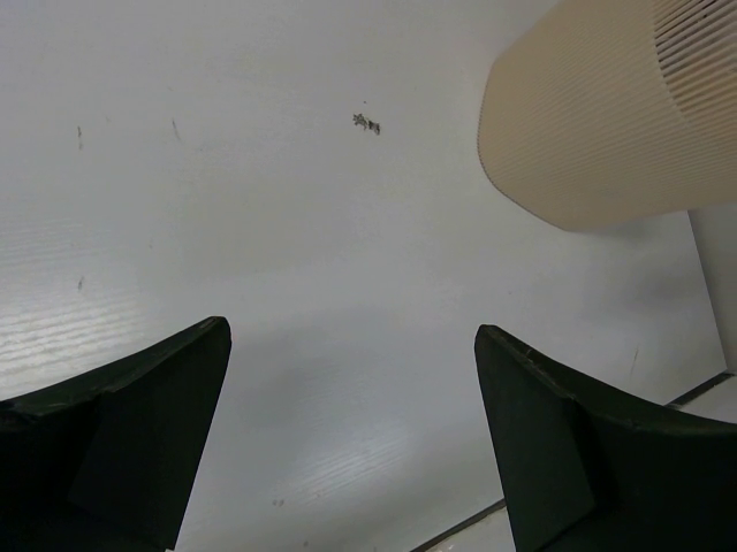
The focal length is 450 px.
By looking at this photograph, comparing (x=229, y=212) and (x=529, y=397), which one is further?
(x=229, y=212)

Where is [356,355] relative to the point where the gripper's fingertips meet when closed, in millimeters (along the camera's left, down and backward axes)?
(4, 48, -238)

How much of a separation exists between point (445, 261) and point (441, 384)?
12.0cm

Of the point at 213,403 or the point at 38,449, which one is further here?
the point at 213,403

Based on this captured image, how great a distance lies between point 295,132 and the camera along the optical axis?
390 mm

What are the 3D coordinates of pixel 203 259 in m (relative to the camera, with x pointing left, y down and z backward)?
(0.124, -0.016, -0.338)

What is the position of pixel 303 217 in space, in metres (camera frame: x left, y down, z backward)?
(0.055, -0.053, -0.383)

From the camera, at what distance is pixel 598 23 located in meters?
0.340

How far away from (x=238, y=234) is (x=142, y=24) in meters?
0.174

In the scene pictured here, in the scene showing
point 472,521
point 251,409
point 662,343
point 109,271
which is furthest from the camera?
point 662,343

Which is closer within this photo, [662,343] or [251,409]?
[251,409]

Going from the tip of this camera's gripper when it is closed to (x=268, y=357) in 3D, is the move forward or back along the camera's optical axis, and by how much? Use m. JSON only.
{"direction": "forward", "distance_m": 0.202}

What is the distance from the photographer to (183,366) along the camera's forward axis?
0.115 metres

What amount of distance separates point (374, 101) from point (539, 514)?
41.0 centimetres

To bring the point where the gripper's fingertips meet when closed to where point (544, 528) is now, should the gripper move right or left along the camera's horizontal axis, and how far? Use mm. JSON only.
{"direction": "right", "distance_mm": 42}

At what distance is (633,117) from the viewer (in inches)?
13.84

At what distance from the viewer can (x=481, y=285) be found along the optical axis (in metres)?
0.469

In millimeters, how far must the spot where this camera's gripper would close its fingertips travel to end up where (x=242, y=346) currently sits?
215

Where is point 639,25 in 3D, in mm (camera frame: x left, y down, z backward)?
(-192, -180, -317)

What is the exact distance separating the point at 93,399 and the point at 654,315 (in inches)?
27.32

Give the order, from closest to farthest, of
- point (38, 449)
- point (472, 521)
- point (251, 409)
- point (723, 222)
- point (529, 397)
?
point (38, 449), point (529, 397), point (251, 409), point (472, 521), point (723, 222)

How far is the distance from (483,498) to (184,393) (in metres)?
0.394

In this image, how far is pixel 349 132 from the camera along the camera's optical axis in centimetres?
41.8

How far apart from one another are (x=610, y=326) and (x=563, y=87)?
1.040ft

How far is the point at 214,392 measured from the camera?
0.139m

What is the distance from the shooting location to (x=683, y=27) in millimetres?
300

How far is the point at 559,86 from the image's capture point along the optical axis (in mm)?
388
